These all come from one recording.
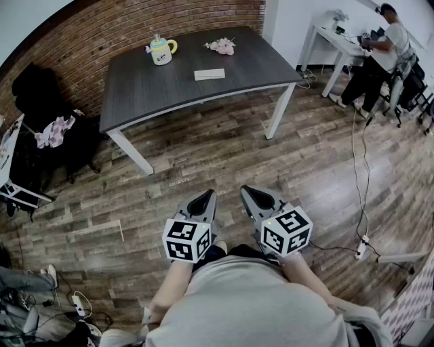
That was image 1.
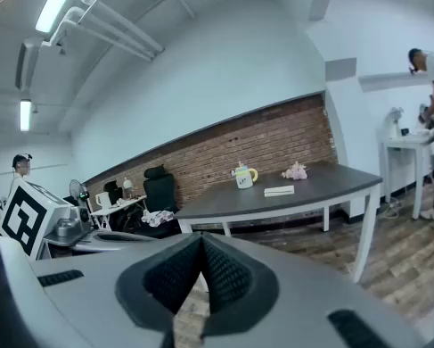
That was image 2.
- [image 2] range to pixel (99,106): 1.96 m.
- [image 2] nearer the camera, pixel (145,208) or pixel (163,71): Pixel (163,71).
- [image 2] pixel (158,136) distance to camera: 1.67 m.
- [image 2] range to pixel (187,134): 1.55 m.
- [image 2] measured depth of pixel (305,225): 1.44 m.
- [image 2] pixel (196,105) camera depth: 1.44 m.
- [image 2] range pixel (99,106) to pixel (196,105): 2.30 m.
